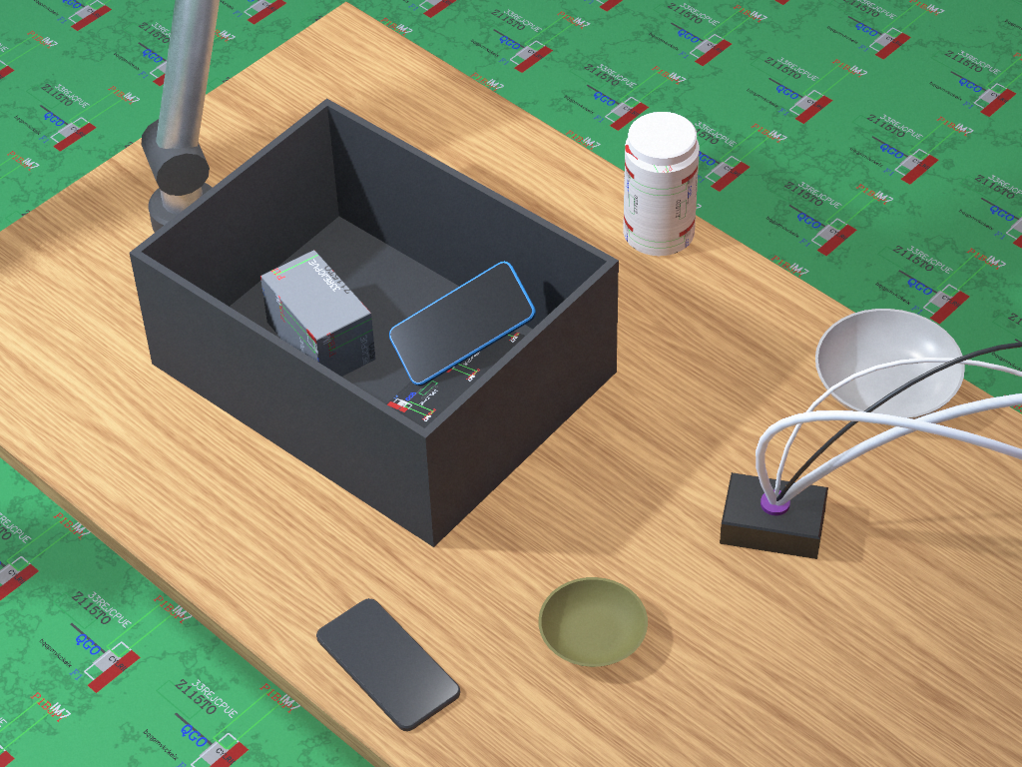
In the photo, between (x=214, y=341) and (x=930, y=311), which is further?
(x=930, y=311)

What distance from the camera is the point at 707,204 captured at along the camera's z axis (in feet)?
11.941

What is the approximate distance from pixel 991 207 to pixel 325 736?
138.5cm

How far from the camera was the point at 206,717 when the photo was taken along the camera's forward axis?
9.912 feet

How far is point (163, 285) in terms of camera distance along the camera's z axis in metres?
2.352

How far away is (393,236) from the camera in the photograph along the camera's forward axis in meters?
2.574

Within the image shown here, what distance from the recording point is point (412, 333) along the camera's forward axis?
7.892 ft

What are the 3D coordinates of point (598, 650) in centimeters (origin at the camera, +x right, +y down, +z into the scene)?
(8.4, 25.7, 222.0)

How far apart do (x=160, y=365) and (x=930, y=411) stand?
81.5cm

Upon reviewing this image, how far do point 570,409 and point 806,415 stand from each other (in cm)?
36.0

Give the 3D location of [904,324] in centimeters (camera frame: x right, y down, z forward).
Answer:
(42.1, -6.3, 246.6)

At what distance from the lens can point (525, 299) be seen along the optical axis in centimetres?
237.7

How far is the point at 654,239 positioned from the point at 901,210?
1.170 metres

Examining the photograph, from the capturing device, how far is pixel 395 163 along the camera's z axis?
8.140 ft

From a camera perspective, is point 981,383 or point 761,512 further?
point 981,383

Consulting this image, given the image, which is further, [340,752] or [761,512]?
[340,752]

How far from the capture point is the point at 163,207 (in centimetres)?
259.5
